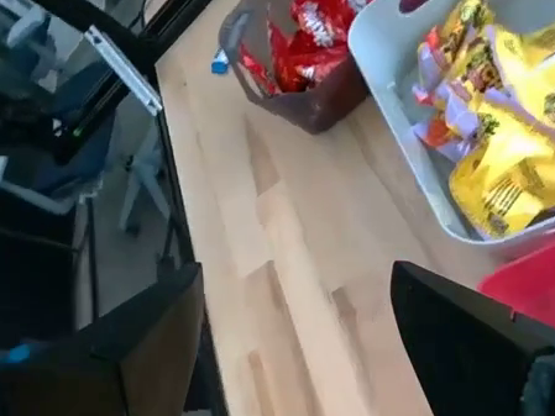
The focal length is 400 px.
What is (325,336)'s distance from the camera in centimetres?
32.2

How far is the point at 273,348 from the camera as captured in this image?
0.348 m

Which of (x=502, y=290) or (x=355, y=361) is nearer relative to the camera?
(x=502, y=290)

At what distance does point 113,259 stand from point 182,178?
1817 mm

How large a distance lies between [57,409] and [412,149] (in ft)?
0.814

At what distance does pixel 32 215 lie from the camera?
219.7cm

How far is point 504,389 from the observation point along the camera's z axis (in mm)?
64

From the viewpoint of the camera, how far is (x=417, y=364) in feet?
0.302

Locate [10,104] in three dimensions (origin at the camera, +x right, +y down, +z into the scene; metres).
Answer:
(-0.448, -0.174, 0.651)

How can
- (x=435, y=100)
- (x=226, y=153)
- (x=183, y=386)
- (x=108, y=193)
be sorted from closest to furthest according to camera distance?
(x=183, y=386)
(x=435, y=100)
(x=226, y=153)
(x=108, y=193)

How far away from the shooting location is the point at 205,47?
56.3cm

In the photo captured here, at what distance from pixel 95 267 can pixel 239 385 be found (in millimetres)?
2122

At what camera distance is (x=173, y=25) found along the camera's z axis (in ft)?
2.000

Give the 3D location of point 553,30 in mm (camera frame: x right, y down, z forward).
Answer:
(184, -119, 271)

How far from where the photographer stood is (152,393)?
0.069 meters

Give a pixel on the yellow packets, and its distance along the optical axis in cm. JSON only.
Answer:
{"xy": [529, 125], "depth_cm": 23.2}

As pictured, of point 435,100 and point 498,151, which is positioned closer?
point 498,151

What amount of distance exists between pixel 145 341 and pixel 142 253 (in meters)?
2.016
